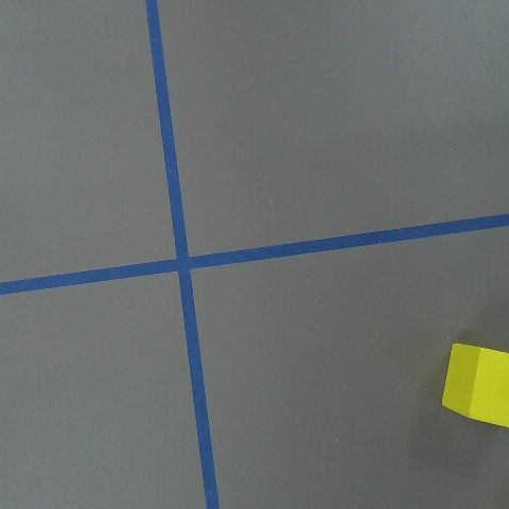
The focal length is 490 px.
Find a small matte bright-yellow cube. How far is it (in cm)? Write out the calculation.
Location: (495, 387)
Edge pixels: (490, 422), (505, 352)
Span in the image = √((505 - 490)² + (422 - 352)²) = 72 px
Real span ≈ 4.9 cm
Distance = focal length · real span / span in the image = 490 · 4.9 / 72 = 33.3 cm
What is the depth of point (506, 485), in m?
0.378
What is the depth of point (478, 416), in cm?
33.7
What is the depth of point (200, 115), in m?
0.413
